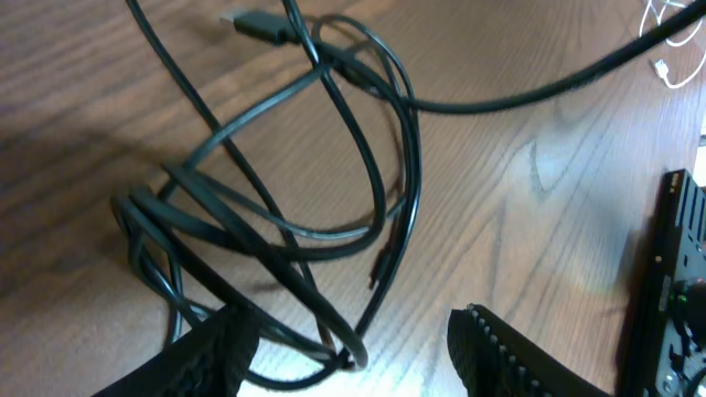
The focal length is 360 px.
(1) Camera-to-pixel column 130, row 129 range? Answer in a sentence.
Solution: In camera coordinates, pixel column 130, row 129 has a depth of 182 mm.
(2) which is nearer, pixel column 621, row 193 or pixel column 506, row 162
Answer in a sentence.
Solution: Pixel column 621, row 193 and pixel column 506, row 162 differ in depth, and the closer of them is pixel column 506, row 162.
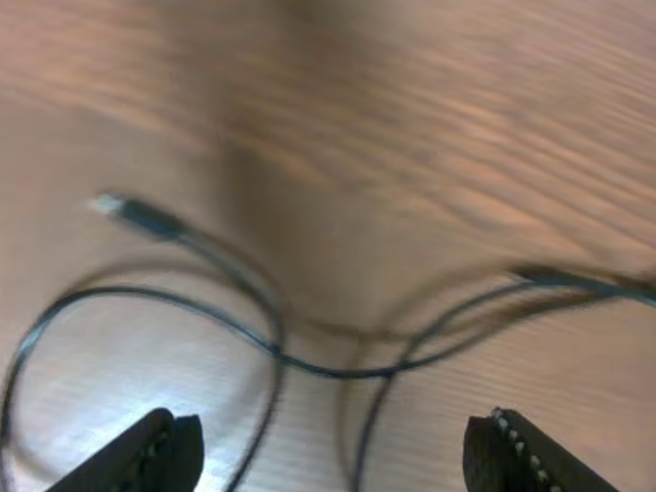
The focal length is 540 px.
(3) Camera-to-pixel column 43, row 210 range? Answer in a sentence.
Solution: In camera coordinates, pixel column 43, row 210 has a depth of 263 mm.
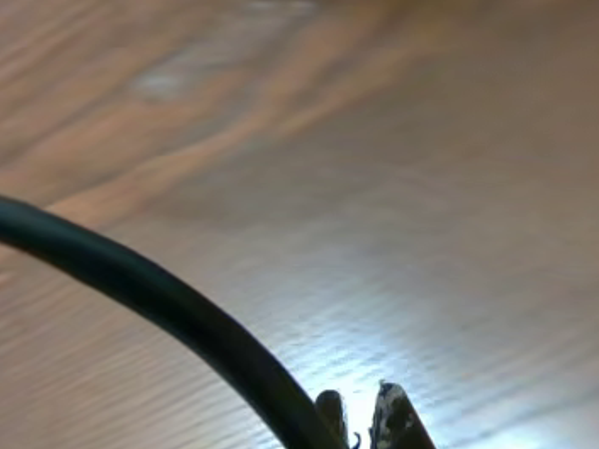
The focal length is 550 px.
(4) Camera-to-pixel column 22, row 314 range? Answer in a sentence.
Solution: In camera coordinates, pixel column 22, row 314 has a depth of 271 mm.
